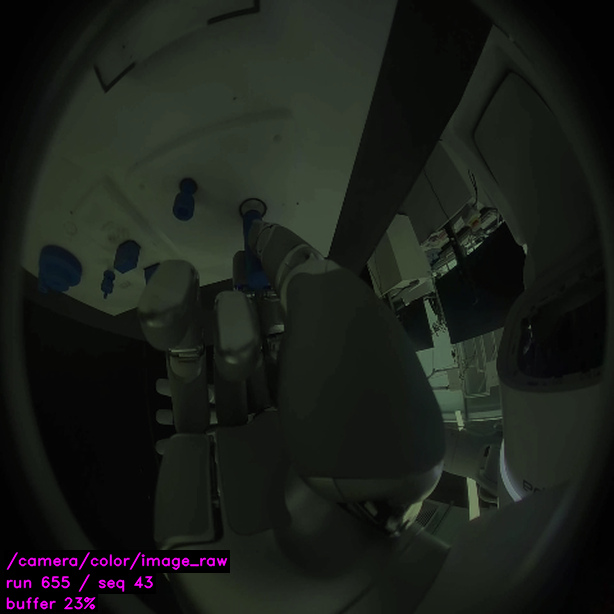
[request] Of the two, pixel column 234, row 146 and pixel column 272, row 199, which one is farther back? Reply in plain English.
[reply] That would be pixel column 272, row 199.
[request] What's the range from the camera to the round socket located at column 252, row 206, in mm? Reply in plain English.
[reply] Around 123mm.
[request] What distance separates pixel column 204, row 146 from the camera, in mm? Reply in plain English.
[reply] 72mm or so.
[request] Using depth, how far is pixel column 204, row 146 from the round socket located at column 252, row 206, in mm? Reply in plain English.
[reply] 55mm or so.
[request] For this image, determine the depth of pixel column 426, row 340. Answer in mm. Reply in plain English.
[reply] Its depth is about 1169mm.
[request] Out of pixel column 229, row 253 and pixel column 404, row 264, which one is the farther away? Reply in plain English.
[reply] Pixel column 404, row 264.
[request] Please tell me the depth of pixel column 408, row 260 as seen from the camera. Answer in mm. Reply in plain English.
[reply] Around 1278mm.
